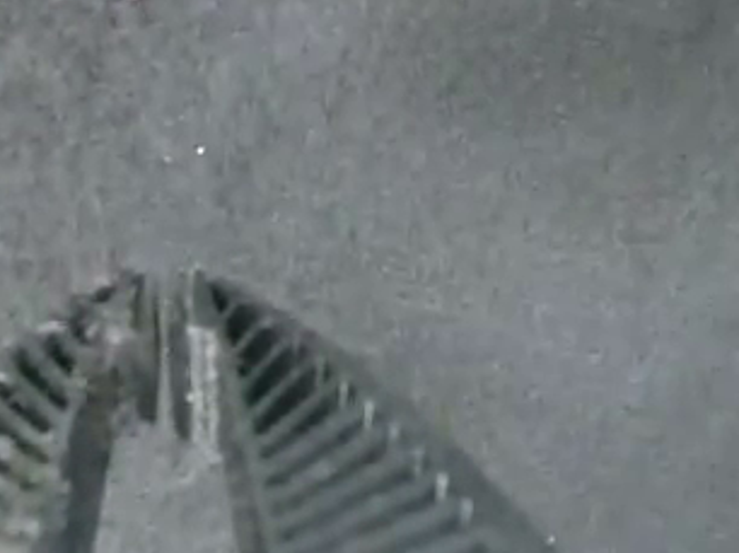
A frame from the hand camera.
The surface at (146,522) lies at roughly 20 centimeters from the camera.
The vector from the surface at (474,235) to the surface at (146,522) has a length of 8 centimeters.
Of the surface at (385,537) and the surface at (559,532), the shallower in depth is the surface at (385,537).
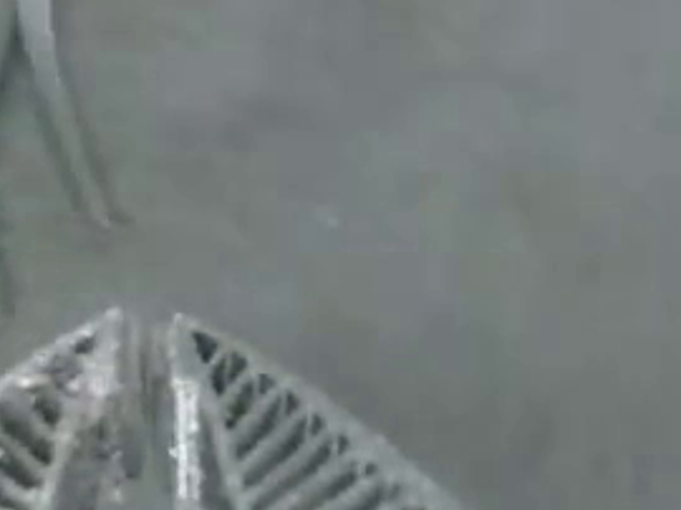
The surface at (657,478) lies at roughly 24 centimeters from the camera.
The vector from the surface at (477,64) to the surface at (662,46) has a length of 4 centimeters.
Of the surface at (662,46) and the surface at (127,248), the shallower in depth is the surface at (127,248).
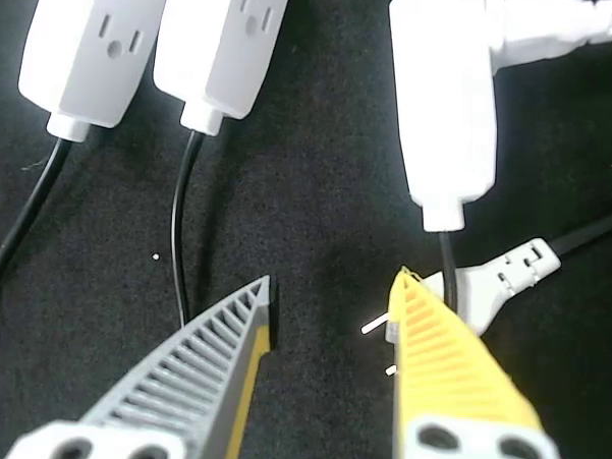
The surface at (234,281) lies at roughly 15 centimeters from the camera.
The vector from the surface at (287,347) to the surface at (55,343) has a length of 9 centimeters.
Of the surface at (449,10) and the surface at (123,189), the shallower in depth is the surface at (449,10).
